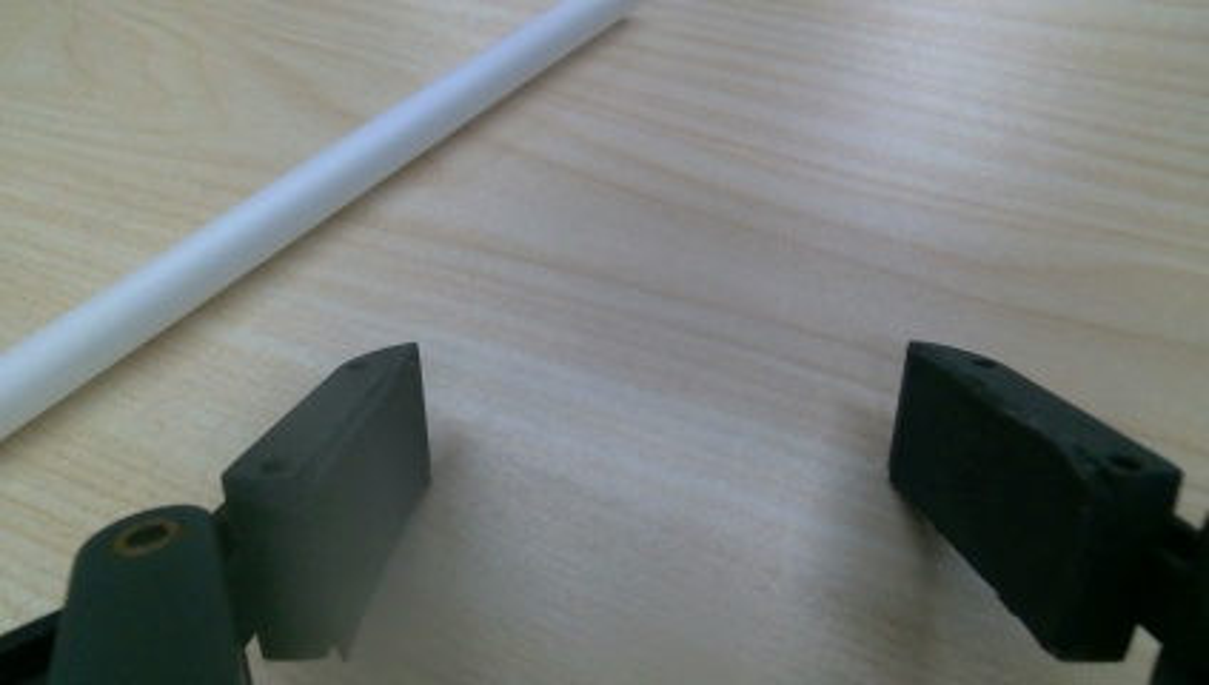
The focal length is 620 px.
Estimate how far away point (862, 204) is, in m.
0.133
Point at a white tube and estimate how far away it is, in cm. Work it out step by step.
Pixel: (286, 206)
Edges: (290, 173), (321, 221)
Span in pixels = √((321 − 290)² + (221 − 173)²) = 57 px
True span ≈ 1.1 cm
Distance from the camera = focal length × true span ÷ span in pixels = 620 × 1.1 ÷ 57 = 12.0 cm
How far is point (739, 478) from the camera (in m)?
0.105
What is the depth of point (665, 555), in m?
0.099
